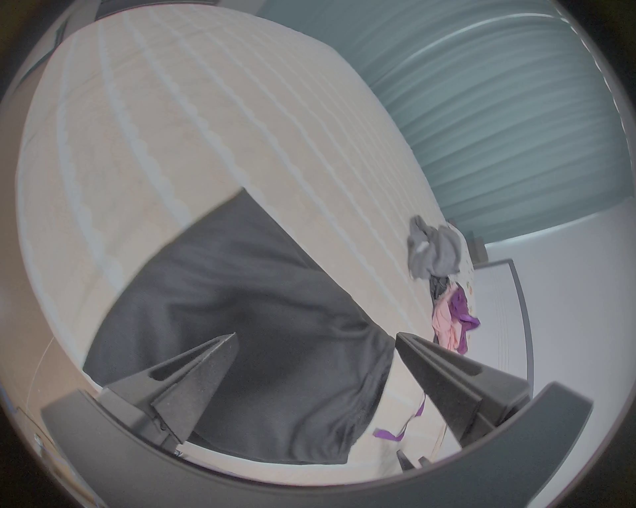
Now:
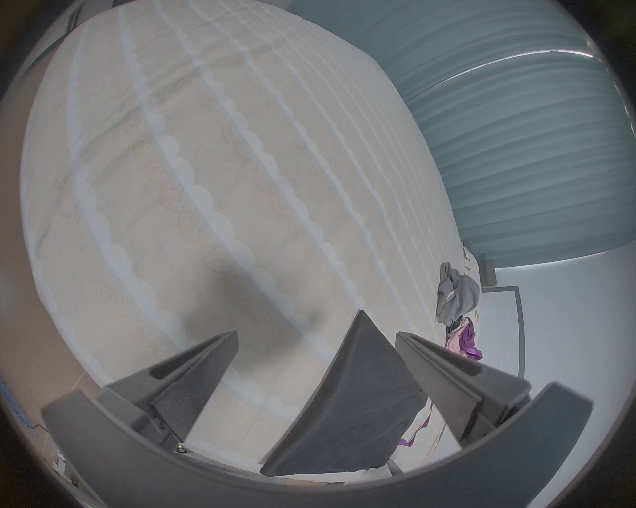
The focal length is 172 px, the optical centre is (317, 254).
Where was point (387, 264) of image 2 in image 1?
[305, 172]
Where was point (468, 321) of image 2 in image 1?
[457, 286]
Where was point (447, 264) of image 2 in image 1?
[418, 218]
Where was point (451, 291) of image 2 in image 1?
[424, 241]
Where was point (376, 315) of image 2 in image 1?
[283, 216]
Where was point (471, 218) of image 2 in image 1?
[453, 194]
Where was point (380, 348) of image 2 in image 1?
[286, 254]
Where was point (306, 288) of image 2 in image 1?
[174, 158]
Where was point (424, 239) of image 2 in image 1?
[378, 179]
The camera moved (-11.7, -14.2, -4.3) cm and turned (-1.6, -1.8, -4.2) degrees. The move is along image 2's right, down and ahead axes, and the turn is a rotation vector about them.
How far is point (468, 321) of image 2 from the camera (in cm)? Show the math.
Same point in image 1: (457, 286)
Lens distortion: too large to triangulate
Depth by eye ~ 52.8 cm
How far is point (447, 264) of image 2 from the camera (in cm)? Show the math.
Same point in image 1: (418, 218)
Lens distortion: too large to triangulate
Depth by eye ~ 51.6 cm
